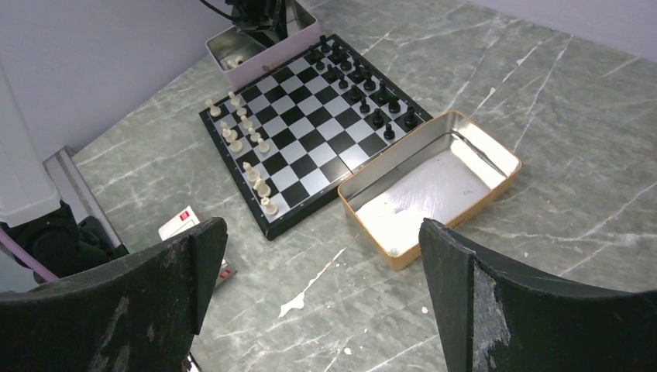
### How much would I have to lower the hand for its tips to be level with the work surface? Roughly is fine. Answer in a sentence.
The tool tip's height over the work surface is 264 mm.

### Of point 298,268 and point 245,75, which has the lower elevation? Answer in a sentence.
Of point 298,268 and point 245,75, point 298,268 is lower.

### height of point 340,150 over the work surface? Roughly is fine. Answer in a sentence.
Point 340,150 is 16 mm above the work surface.

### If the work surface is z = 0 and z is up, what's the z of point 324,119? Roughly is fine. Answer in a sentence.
Measured up from the work surface, point 324,119 is at 17 mm.

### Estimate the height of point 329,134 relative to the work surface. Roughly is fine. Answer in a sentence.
Relative to the work surface, the height of point 329,134 is 18 mm.

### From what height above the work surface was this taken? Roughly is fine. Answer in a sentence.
The lens's height over the work surface is 398 mm.

